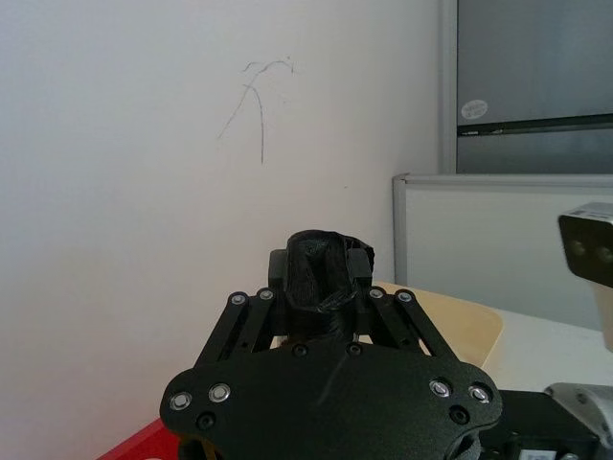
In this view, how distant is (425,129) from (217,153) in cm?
70.1

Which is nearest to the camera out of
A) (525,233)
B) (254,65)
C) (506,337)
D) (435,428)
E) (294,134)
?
(435,428)

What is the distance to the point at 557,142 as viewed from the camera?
0.961m

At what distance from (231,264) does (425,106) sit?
71.3cm

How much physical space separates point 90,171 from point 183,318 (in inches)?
8.34

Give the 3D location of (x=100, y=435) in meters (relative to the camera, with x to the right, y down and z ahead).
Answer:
(-0.220, 0.219, 0.400)

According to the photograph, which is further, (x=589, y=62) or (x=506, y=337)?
(x=589, y=62)

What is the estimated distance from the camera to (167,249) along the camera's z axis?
44.9 cm

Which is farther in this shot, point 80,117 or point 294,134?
point 294,134

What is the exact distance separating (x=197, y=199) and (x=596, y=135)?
976 mm

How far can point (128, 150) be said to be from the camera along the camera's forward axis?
391 millimetres

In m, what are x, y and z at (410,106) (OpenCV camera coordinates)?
(0.251, -0.299, 0.901)

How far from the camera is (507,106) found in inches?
39.46

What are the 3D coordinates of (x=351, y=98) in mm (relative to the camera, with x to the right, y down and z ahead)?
(84, -243, 685)

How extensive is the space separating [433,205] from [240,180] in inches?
21.38

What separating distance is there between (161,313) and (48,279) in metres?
0.133

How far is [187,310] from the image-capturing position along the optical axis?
0.484 m

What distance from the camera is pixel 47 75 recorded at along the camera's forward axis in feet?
1.063

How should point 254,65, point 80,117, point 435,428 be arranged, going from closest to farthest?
point 435,428 → point 80,117 → point 254,65

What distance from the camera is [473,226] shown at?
0.859m

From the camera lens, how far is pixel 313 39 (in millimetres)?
574

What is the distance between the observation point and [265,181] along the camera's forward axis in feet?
1.823

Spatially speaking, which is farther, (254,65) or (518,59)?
(518,59)
